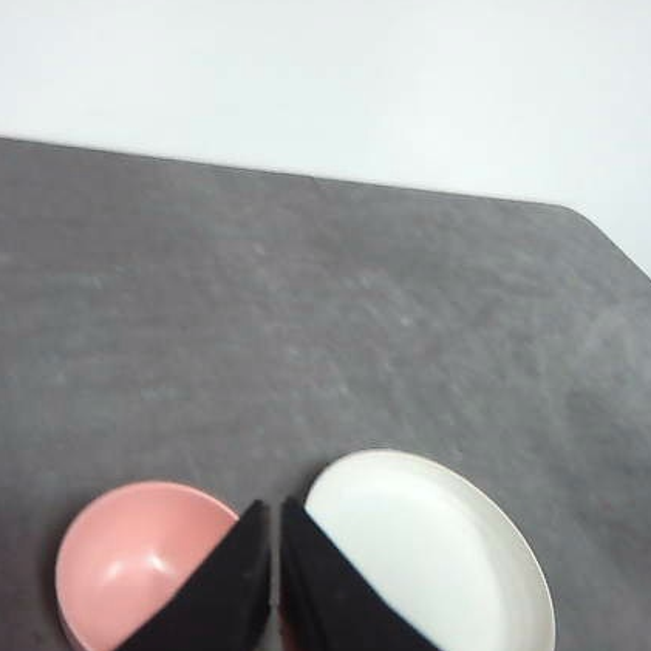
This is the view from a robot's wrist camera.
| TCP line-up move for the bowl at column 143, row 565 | Left by 8.5 centimetres / down by 21.0 centimetres. |
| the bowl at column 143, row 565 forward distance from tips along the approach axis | 26.2 centimetres. |
